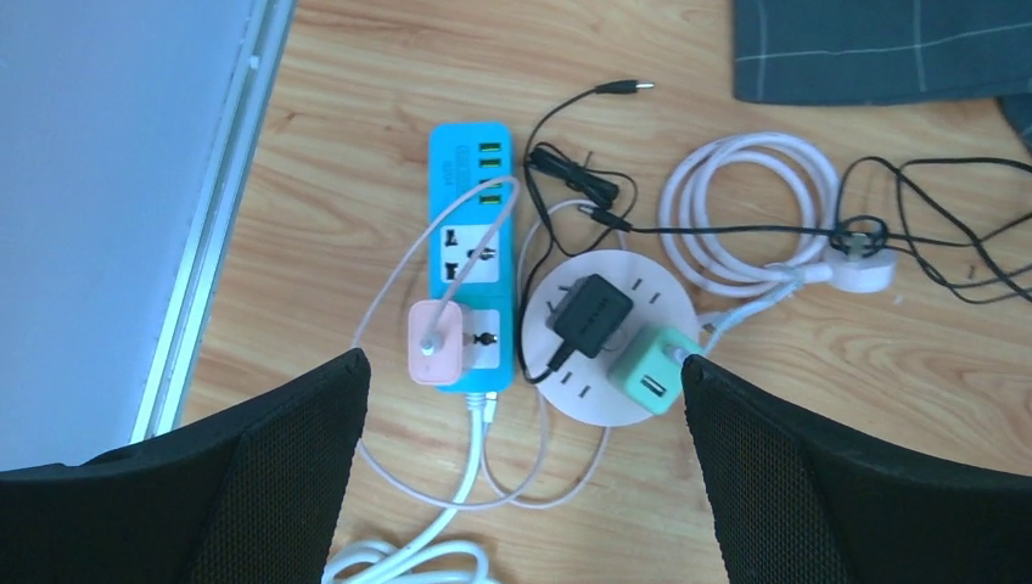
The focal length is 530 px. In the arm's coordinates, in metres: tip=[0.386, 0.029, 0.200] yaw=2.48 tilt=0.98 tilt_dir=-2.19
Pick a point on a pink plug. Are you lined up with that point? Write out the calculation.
Pink plug: at (435, 361)
Going straight down, the gripper lands at: (542, 358)
Offset right in the picture ≈ -0.052 m
Offset up in the picture ≈ -0.003 m
Picture right, in the arm's axes = (cos(yaw), sin(yaw)) = (cos(2.48), sin(2.48)) = (-0.789, 0.614)
Picture up, in the arm's axes = (-sin(yaw), cos(yaw)) = (-0.614, -0.789)
Move = offset right × picture right + offset up × picture up = -0.052 × (-0.789, 0.614) + (-0.003) × (-0.614, -0.789) = (0.043, -0.030) m
Target = tip + move = (0.386, 0.029) + (0.043, -0.030) = (0.429, -0.001) m
Distance to move = √(0.043² + (-0.030)²) = 0.052 m
Lined up (within 0.02 m)? 0.052 ≥ 0.02, so no
